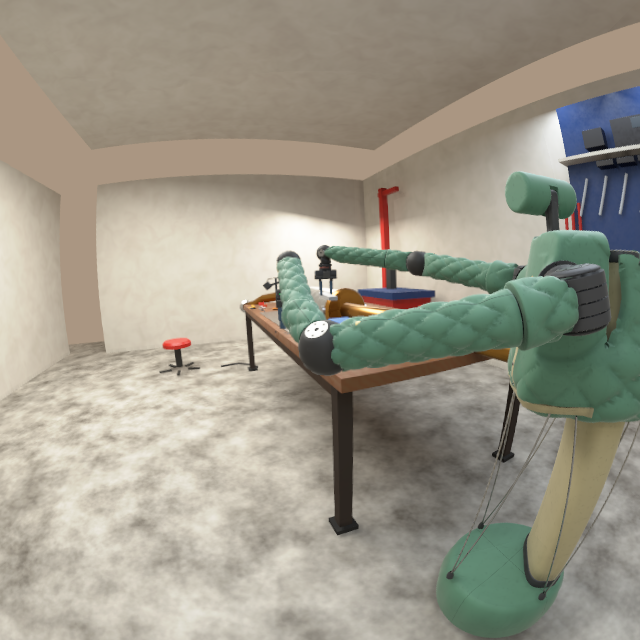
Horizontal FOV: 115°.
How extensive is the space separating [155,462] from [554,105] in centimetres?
509.6

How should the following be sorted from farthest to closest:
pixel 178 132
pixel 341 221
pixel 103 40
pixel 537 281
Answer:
pixel 341 221, pixel 178 132, pixel 103 40, pixel 537 281

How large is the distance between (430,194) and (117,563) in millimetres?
5551

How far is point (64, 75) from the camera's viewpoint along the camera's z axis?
2.260 m

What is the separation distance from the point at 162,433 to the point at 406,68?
17.341 feet

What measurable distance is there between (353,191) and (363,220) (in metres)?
0.684

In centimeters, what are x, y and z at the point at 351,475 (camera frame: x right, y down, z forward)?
(14.5, 71.6, 133.9)

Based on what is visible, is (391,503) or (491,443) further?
(491,443)

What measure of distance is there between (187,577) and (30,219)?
223.52 inches

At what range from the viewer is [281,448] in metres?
2.232

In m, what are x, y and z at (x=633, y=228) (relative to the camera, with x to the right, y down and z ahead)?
(2.701, -0.788, 1.696)

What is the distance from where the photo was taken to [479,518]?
1.315 meters

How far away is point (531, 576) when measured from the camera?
0.679 meters

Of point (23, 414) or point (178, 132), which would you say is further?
point (178, 132)

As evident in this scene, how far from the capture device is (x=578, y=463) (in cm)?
61.9

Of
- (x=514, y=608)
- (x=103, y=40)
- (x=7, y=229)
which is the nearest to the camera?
(x=514, y=608)

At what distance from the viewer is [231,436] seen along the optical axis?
240.7 centimetres

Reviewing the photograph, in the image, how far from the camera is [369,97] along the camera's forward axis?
4.298 meters

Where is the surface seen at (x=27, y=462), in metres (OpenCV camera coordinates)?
(-2.351, 1.145, 1.590)

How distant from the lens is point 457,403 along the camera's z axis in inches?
110.26

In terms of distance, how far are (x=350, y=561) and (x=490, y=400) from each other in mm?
2251

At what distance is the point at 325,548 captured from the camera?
4.125 ft

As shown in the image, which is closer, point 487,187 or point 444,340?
point 444,340
